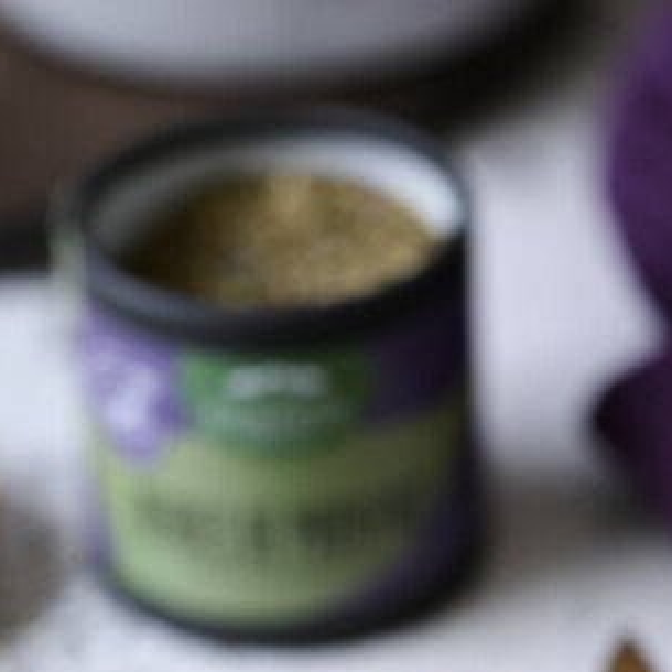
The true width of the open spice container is 7.1 centimeters.
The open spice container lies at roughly 52.8 centimeters from the camera.
